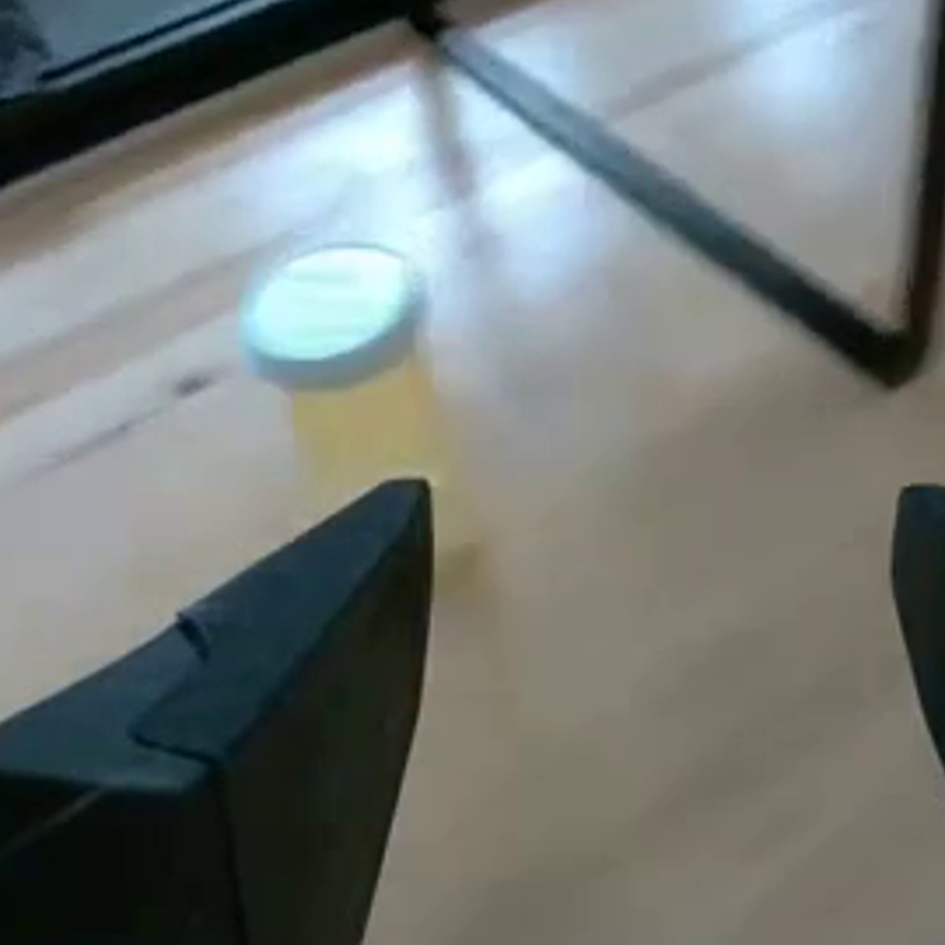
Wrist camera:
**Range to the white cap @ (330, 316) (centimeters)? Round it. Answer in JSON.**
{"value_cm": 17}

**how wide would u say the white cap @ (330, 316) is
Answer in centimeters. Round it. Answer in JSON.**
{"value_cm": 3}

